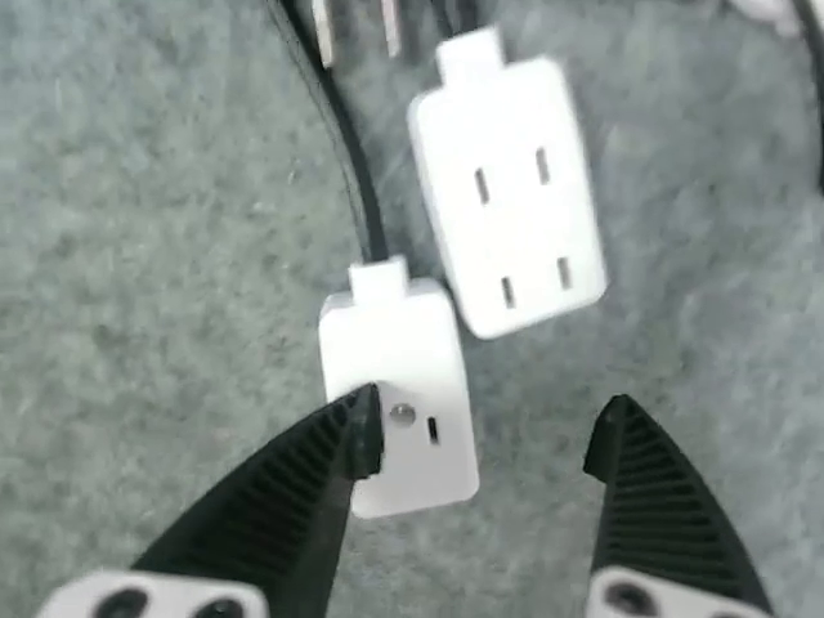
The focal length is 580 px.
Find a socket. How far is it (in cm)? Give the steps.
Pixel: (401, 399)
Edge pixels: (373, 264), (419, 508)
Size in pixels = √((419 − 373)² + (508 − 264)²) = 248 px
Physical size ≈ 5.5 cm
Distance = focal length × physical size ÷ size in pixels = 580 × 5.5 ÷ 248 = 12.9 cm
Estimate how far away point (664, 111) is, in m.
0.131
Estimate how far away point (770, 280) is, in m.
0.148
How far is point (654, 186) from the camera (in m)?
0.136
